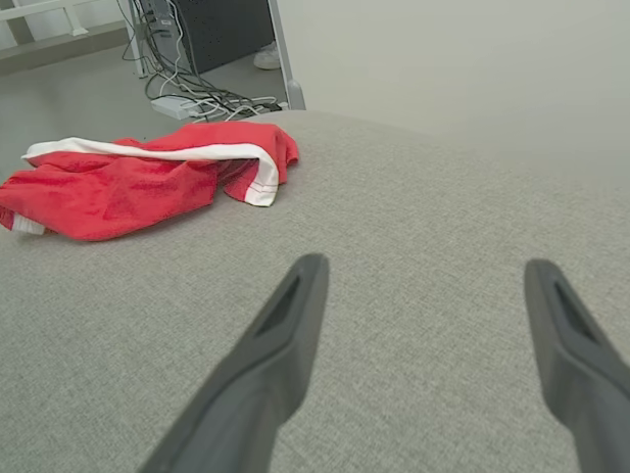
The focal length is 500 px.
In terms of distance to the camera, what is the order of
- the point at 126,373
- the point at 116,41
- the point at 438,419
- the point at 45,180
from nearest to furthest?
the point at 438,419 → the point at 126,373 → the point at 45,180 → the point at 116,41

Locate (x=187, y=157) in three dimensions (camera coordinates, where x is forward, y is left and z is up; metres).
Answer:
(0.408, 0.093, 0.059)

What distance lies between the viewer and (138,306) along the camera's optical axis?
0.324 metres

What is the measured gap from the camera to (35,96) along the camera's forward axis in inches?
98.29

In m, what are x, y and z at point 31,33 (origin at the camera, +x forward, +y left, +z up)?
(2.924, 1.433, 1.047)

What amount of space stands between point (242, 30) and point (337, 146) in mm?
1941

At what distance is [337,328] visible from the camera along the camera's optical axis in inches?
10.52

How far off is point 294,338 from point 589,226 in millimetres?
290

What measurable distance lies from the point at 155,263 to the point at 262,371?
295 millimetres

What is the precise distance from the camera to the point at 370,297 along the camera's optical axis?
11.10 inches

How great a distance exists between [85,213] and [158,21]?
1.916m

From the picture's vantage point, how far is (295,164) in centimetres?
46.4

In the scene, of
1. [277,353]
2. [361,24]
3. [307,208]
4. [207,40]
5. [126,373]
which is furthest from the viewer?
[207,40]

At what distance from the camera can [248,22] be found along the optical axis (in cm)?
225.3

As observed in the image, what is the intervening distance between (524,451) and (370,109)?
0.854 metres

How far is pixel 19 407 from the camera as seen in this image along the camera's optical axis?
284 mm

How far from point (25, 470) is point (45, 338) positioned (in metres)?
0.090

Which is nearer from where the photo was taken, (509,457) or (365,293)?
(509,457)

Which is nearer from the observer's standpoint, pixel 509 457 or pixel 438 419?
pixel 509 457

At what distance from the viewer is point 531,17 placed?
2.039ft

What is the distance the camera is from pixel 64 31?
9.808 ft

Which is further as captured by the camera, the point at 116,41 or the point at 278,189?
the point at 116,41

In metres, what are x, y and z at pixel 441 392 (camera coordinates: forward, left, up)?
(0.217, -0.056, -0.070)
